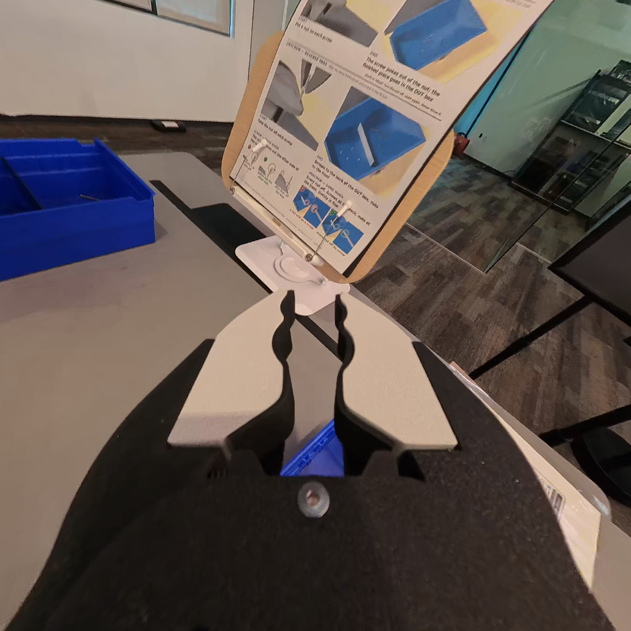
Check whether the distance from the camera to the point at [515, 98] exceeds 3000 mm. yes
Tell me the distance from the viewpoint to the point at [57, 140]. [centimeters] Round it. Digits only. 47
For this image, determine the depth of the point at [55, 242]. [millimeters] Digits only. 392
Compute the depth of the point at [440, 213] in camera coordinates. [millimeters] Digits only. 3201
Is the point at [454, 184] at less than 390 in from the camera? yes
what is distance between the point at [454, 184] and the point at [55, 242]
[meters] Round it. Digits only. 5.05
